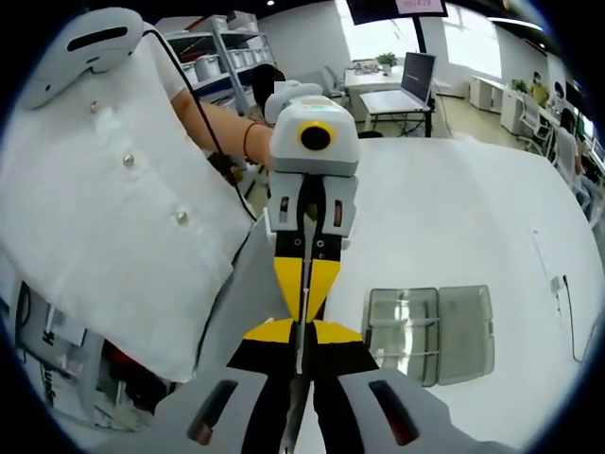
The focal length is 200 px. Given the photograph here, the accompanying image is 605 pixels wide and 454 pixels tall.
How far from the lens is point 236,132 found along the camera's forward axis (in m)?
0.250

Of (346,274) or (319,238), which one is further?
(346,274)

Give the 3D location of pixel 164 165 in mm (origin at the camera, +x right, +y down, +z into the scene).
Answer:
(-152, -71, 172)

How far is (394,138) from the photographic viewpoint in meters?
0.664

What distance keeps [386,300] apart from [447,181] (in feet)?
1.332

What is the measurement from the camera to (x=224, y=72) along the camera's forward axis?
4.730ft

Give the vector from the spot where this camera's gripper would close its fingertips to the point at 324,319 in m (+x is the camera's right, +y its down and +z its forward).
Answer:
(0.034, 0.098, 0.210)

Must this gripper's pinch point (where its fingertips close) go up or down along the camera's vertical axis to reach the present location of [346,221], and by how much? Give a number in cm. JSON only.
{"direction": "up", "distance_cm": 6.9}

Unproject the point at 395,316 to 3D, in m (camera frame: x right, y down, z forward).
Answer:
(0.160, 0.148, 0.297)

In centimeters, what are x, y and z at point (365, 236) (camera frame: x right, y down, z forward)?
(13.6, 1.3, 42.5)

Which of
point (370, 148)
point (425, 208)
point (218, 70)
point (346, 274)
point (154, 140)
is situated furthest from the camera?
point (218, 70)

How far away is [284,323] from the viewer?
99mm

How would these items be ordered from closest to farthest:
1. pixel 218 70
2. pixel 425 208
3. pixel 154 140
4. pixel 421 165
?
pixel 154 140 < pixel 425 208 < pixel 421 165 < pixel 218 70

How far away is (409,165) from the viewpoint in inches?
21.31

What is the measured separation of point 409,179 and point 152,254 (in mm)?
597

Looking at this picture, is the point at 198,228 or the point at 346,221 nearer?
the point at 346,221

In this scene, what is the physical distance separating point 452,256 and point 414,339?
0.189 m

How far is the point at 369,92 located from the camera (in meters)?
1.605

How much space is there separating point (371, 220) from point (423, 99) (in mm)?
613

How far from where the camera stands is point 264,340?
80 millimetres

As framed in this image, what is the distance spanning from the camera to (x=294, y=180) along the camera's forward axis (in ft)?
0.578

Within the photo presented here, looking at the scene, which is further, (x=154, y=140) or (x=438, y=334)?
(x=438, y=334)

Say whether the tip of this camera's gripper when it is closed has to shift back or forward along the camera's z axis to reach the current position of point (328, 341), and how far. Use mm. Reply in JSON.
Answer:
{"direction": "back", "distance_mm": 43}

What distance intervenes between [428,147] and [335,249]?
0.694m

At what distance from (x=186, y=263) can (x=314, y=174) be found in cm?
16.2

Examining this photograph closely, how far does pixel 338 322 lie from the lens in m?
0.324

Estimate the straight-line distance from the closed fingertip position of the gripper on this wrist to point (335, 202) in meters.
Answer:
0.098
